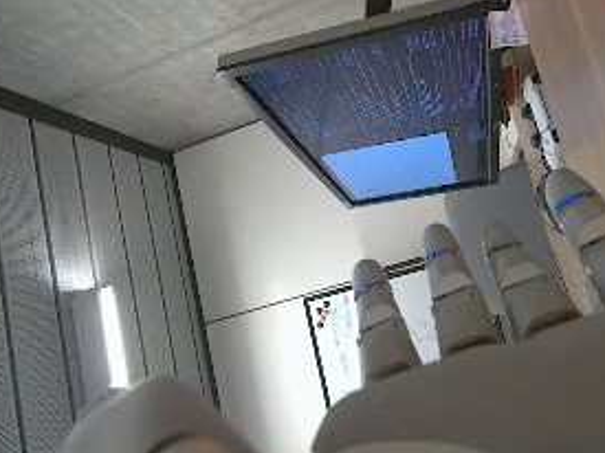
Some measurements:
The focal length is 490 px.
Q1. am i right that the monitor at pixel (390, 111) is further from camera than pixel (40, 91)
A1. no

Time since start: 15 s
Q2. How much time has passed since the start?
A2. 15 seconds have passed since the start.

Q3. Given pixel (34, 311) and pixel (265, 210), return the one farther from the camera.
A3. pixel (265, 210)

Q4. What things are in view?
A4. A screen, a whiteboard, a wooden surface, a ceiling, walls, a bright light and robotic fingers are in view.

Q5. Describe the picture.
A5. A tilted view from a robot hand shows its grey fingers in front of a lit monitor, with a whiteboard on a pale wall and a concrete ceiling behind.

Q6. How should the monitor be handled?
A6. Hold its frame, avoid pressing the screen.

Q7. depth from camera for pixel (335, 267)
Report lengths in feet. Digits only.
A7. 7.7

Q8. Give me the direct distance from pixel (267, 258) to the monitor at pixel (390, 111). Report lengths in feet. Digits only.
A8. 5.8

